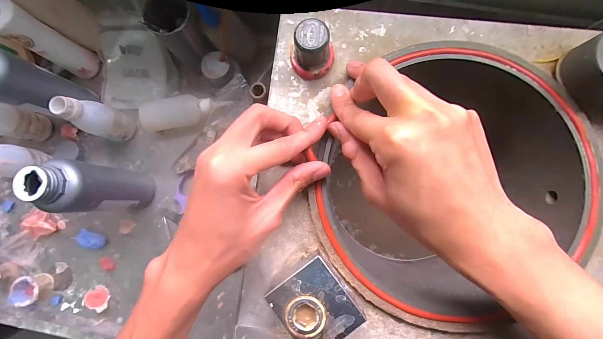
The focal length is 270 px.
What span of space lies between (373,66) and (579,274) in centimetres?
16.7

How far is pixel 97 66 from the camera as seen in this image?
0.506 m

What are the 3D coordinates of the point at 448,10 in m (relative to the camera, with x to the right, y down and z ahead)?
(0.207, -0.224, 0.383)

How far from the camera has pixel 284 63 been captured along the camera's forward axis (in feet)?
0.789

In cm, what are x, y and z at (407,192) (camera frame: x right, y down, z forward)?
(6.2, 1.4, 15.9)

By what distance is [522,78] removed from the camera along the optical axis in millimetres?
223

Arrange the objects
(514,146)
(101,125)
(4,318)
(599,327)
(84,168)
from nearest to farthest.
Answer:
1. (599,327)
2. (514,146)
3. (84,168)
4. (101,125)
5. (4,318)

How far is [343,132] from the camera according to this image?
0.682ft

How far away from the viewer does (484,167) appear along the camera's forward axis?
160mm

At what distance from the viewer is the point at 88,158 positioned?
49.6 cm

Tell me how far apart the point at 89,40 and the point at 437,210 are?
0.605 m

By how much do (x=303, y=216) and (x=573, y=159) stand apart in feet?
0.739

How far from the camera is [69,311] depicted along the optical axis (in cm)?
47.3

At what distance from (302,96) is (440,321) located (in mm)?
211

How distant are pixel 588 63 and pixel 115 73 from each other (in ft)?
2.108

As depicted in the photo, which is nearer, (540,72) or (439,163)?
(439,163)

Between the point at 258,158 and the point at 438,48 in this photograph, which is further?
the point at 438,48

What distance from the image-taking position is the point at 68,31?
1.452ft

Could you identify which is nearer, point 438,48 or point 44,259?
point 438,48

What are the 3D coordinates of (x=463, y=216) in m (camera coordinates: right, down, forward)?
(0.093, 0.027, 0.156)

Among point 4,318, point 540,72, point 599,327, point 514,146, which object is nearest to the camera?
point 599,327

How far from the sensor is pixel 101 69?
1.691 feet

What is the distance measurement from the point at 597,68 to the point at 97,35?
66.2 centimetres
